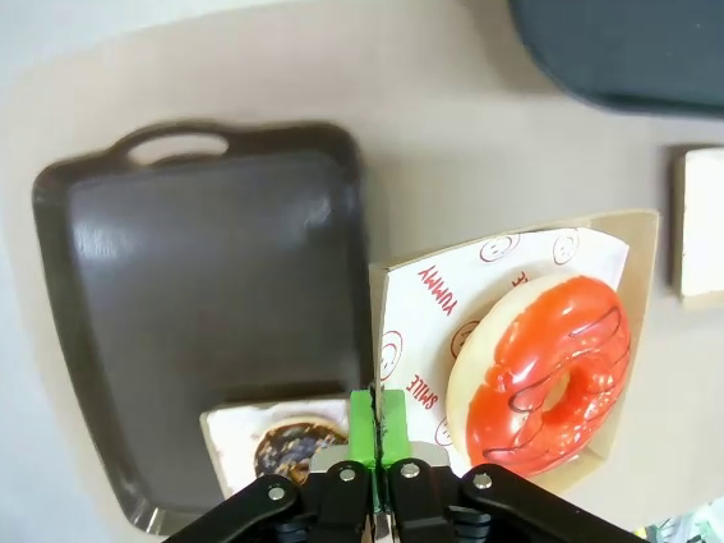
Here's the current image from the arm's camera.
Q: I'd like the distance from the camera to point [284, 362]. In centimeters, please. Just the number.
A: 38.0
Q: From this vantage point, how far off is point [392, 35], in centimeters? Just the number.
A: 32.4
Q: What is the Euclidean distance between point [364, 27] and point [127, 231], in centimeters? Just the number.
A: 25.4
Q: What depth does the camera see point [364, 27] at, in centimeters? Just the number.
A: 32.3
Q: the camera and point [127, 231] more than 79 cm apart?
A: no
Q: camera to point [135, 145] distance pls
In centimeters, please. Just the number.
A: 31.4
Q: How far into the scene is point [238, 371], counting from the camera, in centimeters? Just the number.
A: 38.2
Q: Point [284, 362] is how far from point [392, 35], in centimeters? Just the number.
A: 27.9
